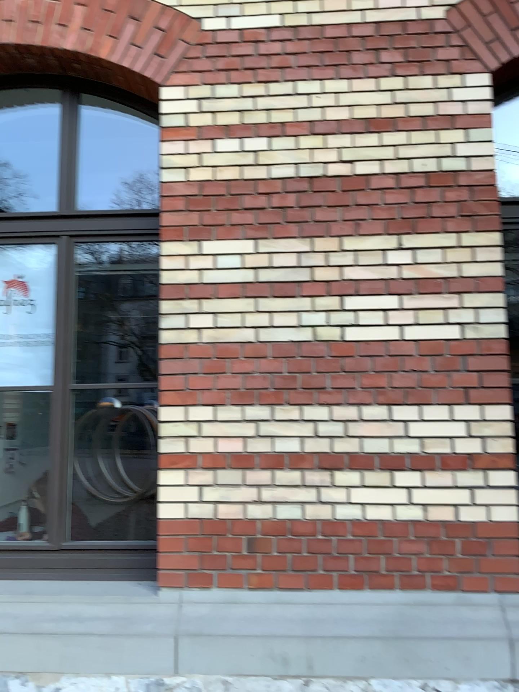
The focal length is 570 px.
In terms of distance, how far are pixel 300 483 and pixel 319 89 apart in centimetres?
186

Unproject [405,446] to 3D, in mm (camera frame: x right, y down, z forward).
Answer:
(649, 474, 2529)

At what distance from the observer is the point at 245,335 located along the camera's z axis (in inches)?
104

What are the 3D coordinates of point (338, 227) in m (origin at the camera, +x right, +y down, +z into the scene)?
(0.37, -0.52, 2.67)

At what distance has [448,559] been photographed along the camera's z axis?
2465 millimetres

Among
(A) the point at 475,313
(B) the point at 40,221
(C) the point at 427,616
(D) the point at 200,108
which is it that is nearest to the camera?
(C) the point at 427,616

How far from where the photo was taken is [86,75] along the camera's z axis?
2918 mm

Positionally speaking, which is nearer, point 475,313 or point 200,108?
point 475,313

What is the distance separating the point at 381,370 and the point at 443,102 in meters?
1.31

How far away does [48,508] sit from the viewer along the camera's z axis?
2816 millimetres

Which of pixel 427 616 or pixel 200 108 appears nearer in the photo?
pixel 427 616

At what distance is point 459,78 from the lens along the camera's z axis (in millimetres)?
2723

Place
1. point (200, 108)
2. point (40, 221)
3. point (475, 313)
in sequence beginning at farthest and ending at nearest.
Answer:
point (40, 221)
point (200, 108)
point (475, 313)

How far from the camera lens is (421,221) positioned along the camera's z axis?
2.65 m

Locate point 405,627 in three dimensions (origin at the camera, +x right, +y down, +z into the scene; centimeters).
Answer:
(61, 119, 236)

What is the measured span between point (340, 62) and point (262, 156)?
1.98ft

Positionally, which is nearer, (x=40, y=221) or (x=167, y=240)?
(x=167, y=240)

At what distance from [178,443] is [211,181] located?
4.05ft

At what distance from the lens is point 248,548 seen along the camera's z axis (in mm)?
2508

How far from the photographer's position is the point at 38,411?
2.89m

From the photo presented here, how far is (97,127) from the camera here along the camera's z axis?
13.5 feet

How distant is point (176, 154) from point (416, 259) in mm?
1238

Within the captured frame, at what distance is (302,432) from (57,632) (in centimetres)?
134
